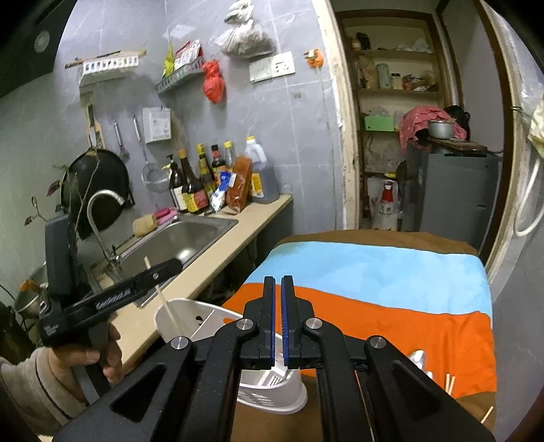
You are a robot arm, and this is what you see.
Operator: Which lies at a shorter distance from the camera: pixel (x=393, y=288) or pixel (x=347, y=136)?
Robot: pixel (x=393, y=288)
Operator: 30 cm: is pixel (x=268, y=138) farther than that from the camera? Yes or no?
Robot: yes
Operator: Tell me how far into the scene pixel (x=388, y=115) sits, measured from the camera. (Unit: cm)
Robot: 147.1 cm
Operator: I'm wondering how far pixel (x=268, y=138) is from pixel (x=393, y=288). (Unit: cm)
Robot: 65.6 cm
Operator: Estimate how far pixel (x=318, y=339) lies from pixel (x=228, y=68) in the physical scene. (Unit: cm)
Robot: 91.0 cm
